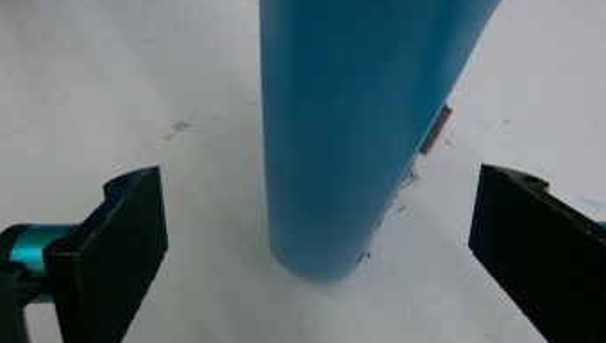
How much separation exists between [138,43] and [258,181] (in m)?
0.132

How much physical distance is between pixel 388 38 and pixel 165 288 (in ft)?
0.505

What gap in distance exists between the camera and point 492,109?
23.3 centimetres

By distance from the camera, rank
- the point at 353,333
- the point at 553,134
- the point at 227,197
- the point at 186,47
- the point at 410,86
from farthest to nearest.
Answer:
the point at 186,47
the point at 553,134
the point at 227,197
the point at 353,333
the point at 410,86

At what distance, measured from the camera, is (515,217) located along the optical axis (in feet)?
0.299

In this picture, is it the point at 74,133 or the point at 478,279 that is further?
the point at 74,133

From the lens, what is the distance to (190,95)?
228 millimetres

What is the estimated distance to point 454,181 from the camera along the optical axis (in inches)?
8.21

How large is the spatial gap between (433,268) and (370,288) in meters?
0.031

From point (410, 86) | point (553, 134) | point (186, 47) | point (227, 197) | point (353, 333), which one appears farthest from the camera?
point (186, 47)

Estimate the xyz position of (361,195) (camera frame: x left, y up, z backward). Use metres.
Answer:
(-0.016, -0.006, -0.106)

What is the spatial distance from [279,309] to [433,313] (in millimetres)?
67

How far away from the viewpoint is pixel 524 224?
0.088 m

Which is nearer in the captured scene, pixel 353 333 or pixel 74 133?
pixel 353 333

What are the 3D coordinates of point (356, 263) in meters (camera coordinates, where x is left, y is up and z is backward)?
(-0.022, -0.039, -0.168)

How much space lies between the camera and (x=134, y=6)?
265 mm

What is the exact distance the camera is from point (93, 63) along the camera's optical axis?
0.778ft

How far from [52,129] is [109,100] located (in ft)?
0.116

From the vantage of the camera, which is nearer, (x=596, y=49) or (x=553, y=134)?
(x=553, y=134)

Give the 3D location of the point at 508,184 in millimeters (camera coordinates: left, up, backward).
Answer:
(-47, -3, -93)

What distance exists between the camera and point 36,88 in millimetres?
226

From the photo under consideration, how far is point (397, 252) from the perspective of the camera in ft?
0.617

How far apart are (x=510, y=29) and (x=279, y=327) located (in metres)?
0.244
